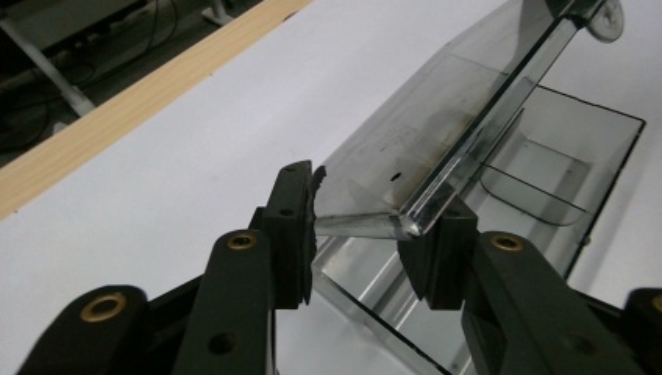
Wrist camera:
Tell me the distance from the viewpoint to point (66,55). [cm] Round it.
Close to 163cm.

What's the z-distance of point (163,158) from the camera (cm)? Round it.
About 28cm.

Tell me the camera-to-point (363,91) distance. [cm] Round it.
30cm.

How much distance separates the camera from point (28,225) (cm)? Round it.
Approximately 26cm.

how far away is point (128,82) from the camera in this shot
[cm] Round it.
It's 145cm away.

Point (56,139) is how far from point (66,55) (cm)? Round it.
They're about 174cm apart.

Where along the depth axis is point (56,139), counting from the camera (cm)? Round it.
The depth is 34cm.

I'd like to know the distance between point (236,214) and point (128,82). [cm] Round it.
It's about 153cm.

